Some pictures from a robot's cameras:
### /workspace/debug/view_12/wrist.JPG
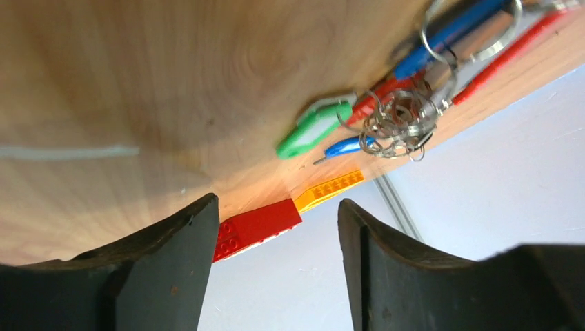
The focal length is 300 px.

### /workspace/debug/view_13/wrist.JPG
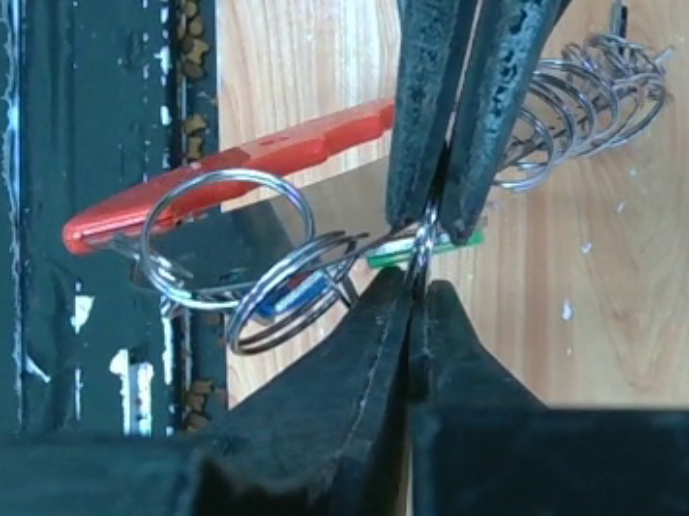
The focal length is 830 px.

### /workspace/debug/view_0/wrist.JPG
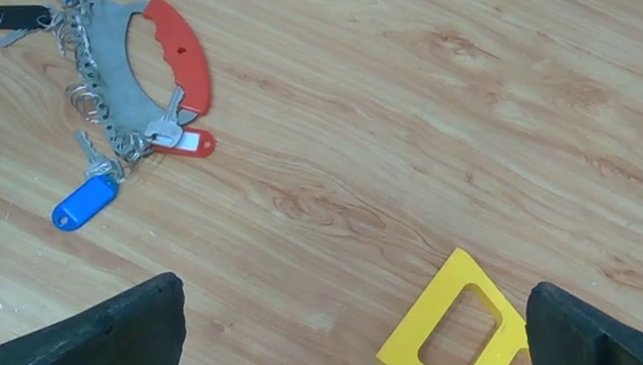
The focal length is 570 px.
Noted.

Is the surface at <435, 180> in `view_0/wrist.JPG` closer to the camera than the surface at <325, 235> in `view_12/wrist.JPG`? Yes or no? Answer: Yes.
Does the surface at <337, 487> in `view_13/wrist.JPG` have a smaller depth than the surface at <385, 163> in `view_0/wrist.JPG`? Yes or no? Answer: Yes.
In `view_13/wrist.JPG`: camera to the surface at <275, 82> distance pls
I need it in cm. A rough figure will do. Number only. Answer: 34
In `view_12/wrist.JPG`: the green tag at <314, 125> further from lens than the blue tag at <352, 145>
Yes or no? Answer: No.
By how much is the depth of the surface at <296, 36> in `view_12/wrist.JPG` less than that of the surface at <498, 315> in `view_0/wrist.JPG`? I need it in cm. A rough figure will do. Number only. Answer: 30
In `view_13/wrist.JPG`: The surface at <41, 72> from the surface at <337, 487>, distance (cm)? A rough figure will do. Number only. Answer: 33
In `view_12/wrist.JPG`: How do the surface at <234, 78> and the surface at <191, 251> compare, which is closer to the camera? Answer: surface at <234, 78>
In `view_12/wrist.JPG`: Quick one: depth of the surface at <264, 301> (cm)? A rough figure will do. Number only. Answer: 63
